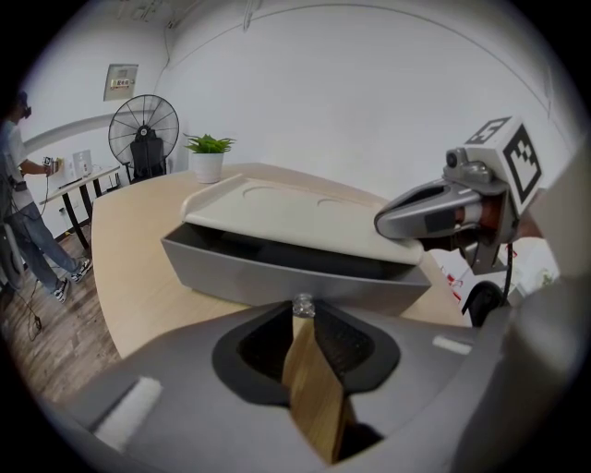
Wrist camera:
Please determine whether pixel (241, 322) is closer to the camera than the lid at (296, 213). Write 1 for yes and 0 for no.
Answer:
1
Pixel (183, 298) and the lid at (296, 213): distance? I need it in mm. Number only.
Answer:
148
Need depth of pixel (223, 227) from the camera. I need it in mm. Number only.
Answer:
107
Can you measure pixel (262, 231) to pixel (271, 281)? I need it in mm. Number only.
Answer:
40
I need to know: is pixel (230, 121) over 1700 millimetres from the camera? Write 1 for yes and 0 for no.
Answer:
0
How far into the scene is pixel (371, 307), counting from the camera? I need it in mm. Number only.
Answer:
110
